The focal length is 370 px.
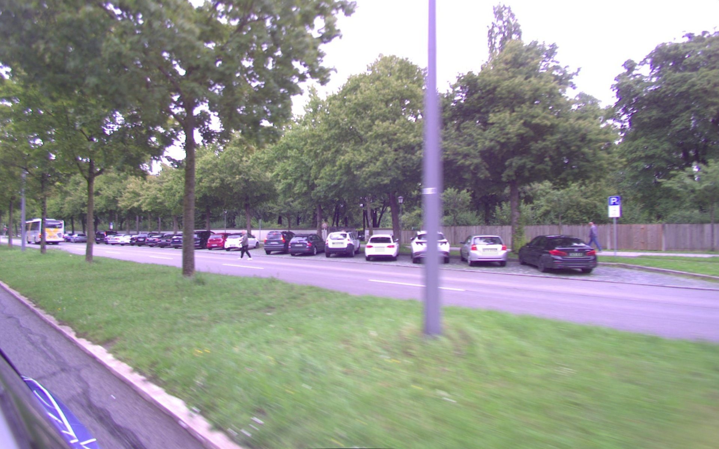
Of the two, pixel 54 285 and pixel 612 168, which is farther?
pixel 612 168

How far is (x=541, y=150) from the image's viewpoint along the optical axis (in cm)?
1758

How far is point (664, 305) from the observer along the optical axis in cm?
768

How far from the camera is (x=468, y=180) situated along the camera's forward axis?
19.8 meters

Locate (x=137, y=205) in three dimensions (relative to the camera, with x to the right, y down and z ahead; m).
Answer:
(-27.16, -2.18, 46.85)

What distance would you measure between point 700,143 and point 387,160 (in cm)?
2501

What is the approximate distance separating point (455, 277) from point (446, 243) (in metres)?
5.87

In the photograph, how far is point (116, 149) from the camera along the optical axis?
1229 cm

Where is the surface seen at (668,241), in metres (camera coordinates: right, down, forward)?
(20.94, 1.18, 24.90)

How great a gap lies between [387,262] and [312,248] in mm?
6432

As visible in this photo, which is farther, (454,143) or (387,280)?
(454,143)

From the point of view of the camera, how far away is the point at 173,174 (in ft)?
137

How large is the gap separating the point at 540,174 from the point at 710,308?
12.1 meters

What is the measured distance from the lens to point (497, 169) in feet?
64.6

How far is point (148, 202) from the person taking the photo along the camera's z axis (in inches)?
1798

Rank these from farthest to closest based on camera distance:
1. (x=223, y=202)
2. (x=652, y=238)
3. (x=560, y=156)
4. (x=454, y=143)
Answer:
1. (x=223, y=202)
2. (x=652, y=238)
3. (x=454, y=143)
4. (x=560, y=156)

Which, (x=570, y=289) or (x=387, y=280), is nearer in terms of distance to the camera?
(x=570, y=289)

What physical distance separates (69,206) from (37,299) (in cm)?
6566

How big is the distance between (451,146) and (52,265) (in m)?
17.7

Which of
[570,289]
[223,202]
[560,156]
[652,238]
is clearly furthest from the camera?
[223,202]

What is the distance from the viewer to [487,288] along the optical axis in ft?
33.2

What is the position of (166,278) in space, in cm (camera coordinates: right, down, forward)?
(-507, 144, 1008)

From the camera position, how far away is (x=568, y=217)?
29.2m
